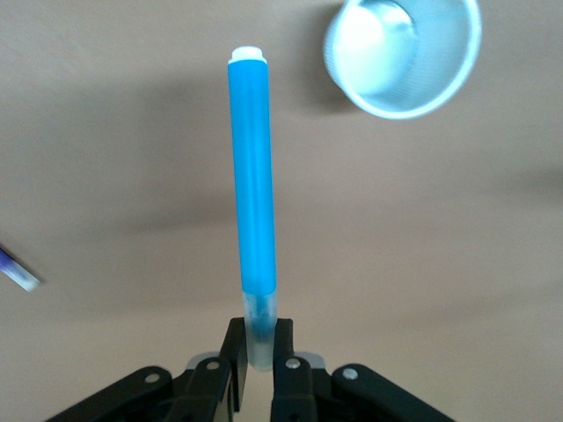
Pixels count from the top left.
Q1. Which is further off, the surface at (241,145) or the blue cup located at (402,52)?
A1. blue cup located at (402,52)

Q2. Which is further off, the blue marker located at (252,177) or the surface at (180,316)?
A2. surface at (180,316)

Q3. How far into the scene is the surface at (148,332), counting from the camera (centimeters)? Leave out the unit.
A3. 44.0

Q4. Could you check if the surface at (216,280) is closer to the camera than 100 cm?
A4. yes

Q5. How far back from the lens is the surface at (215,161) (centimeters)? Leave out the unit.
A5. 34.0

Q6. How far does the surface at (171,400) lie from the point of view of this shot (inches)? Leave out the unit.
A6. 4.2

